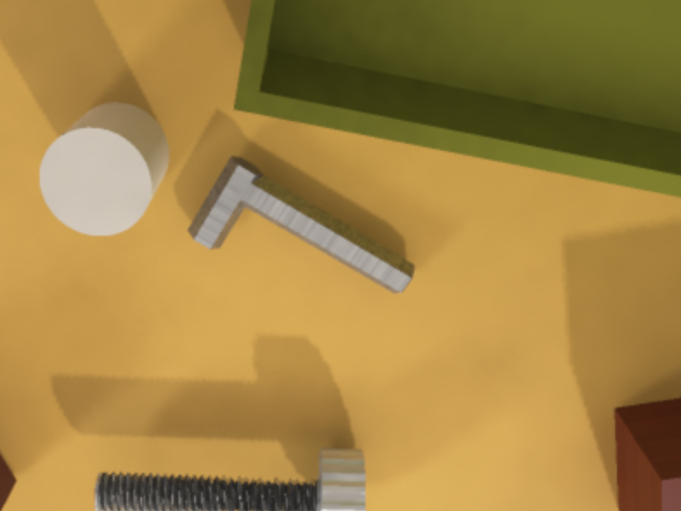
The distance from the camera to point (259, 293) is 23.9 cm.
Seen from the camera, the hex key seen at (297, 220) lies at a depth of 22.4 cm.
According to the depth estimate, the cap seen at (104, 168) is 19.5 cm from the camera.
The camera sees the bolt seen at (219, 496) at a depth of 24.0 cm.
